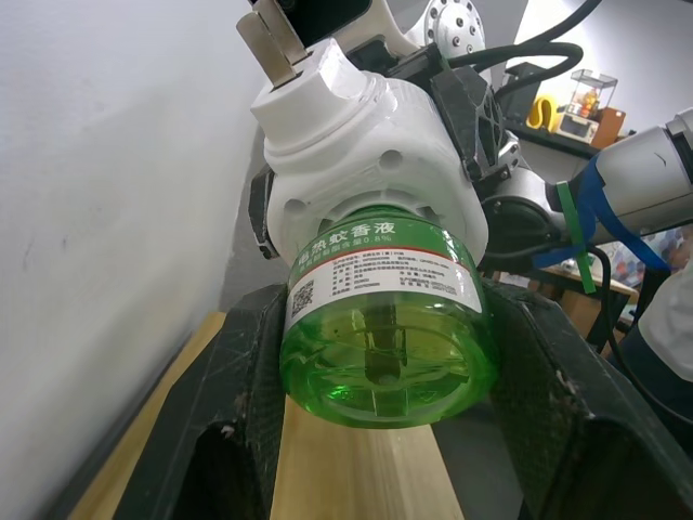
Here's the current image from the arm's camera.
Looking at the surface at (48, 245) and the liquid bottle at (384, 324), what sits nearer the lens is the liquid bottle at (384, 324).
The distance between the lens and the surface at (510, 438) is 7 centimetres.
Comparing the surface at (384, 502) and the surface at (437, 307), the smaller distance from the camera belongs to the surface at (437, 307).
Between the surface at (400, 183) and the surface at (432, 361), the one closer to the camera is the surface at (432, 361).
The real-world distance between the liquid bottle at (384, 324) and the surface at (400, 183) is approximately 4 centimetres.
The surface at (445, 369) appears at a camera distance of 8 centimetres.
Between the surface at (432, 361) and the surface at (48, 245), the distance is 27 centimetres.
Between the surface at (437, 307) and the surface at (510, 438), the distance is 3 centimetres.
